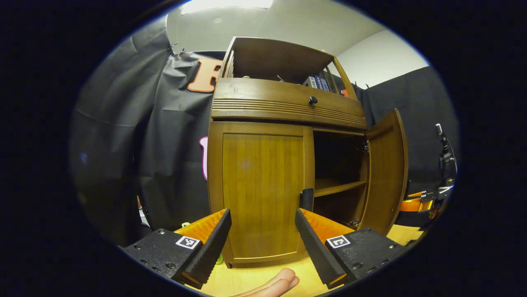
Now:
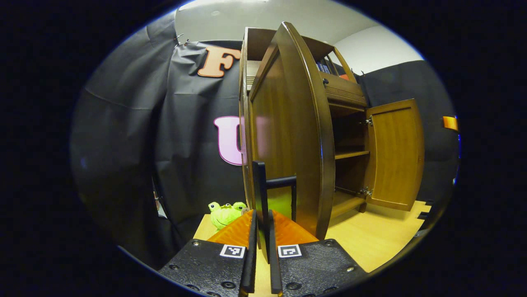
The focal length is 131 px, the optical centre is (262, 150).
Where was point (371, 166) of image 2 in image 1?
[365, 199]
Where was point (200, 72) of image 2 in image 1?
[190, 87]
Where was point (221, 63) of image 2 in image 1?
[213, 77]
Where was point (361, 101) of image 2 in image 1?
[360, 123]
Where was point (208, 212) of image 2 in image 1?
hidden
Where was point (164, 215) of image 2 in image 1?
[146, 224]
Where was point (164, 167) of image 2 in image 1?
[147, 182]
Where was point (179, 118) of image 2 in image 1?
[163, 136]
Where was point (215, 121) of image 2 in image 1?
[201, 140]
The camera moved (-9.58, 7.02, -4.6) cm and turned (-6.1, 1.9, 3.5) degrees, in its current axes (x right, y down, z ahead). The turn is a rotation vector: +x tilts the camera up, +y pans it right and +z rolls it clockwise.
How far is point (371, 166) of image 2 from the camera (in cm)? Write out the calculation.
In image 1: (365, 199)
Lens distortion: too large to triangulate
Estimated depth ≈ 44.2 cm
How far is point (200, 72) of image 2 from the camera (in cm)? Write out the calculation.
In image 1: (190, 87)
Lens distortion: too large to triangulate
Estimated depth ≈ 57.4 cm
